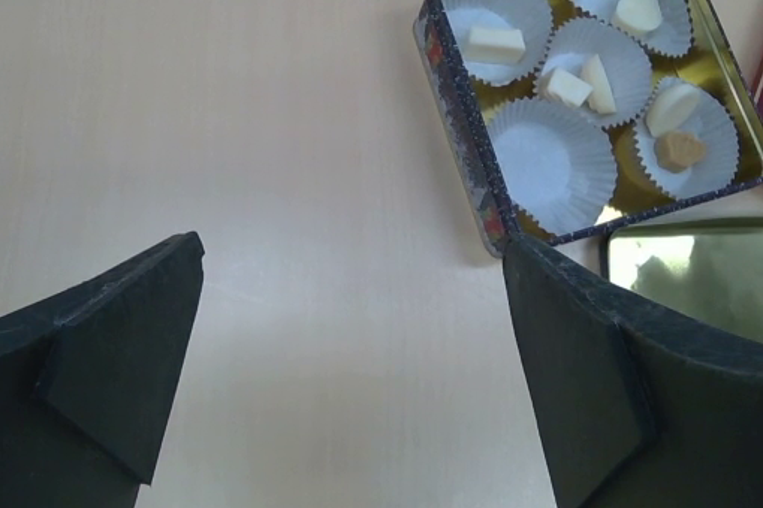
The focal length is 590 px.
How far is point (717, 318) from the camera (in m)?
0.359
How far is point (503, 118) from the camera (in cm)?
34.9
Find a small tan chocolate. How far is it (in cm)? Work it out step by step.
Pixel: (678, 150)
Edge pixels: (657, 160), (698, 139)
Span in pixels = √((698 - 657)² + (160 - 139)²) = 46 px
Physical span ≈ 2.8 cm
Distance from the camera = focal length · physical span / span in pixels = 590 · 2.8 / 46 = 35.9 cm
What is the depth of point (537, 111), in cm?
34.9
